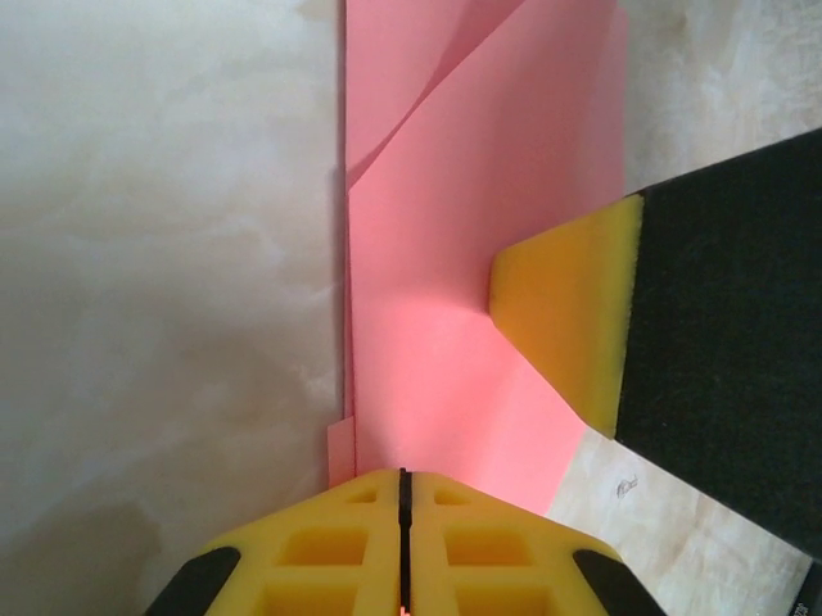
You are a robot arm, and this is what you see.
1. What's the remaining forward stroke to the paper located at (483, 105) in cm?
4.8 centimetres
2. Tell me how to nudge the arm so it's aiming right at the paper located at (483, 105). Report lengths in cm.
Right 1.6 centimetres and up 6.4 centimetres
